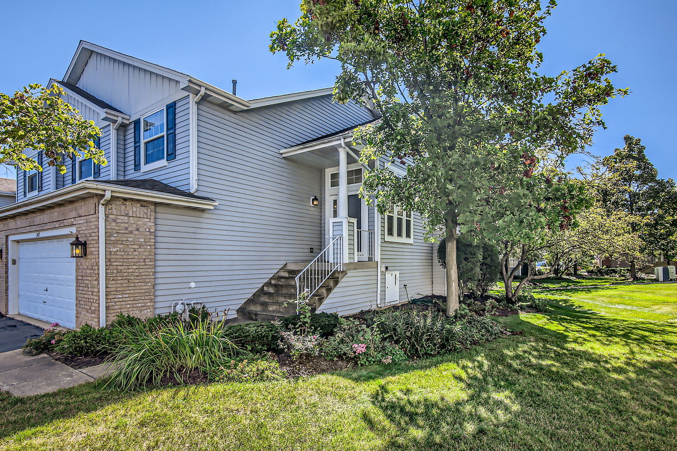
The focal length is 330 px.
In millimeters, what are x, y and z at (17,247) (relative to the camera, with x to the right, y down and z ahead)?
(-9188, 640, 9570)

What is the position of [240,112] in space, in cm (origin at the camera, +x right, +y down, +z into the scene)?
(-253, -293, 867)

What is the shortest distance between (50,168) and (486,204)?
1423cm

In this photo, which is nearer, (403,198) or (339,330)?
(339,330)

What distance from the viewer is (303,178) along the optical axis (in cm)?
1030

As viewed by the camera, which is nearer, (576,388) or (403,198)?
(576,388)

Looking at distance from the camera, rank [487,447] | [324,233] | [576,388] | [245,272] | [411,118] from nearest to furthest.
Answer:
1. [487,447]
2. [576,388]
3. [411,118]
4. [245,272]
5. [324,233]

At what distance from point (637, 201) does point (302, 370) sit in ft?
97.5

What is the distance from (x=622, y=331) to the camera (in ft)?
24.2

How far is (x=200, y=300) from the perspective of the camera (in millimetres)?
7566

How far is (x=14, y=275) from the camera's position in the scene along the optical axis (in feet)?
31.6

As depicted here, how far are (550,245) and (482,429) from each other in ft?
34.0

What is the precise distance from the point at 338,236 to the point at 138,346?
493cm

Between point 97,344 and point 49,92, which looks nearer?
point 97,344

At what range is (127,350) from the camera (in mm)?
4836

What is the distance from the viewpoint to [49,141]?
7.68 m

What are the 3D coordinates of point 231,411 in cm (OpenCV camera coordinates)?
(-117, 204, 366)

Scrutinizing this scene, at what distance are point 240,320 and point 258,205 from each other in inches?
118

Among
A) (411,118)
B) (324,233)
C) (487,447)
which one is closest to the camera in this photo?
(487,447)

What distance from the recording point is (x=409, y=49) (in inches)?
273

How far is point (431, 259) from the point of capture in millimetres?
13539

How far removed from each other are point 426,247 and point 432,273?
1189 millimetres

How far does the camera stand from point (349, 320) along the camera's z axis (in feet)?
22.4
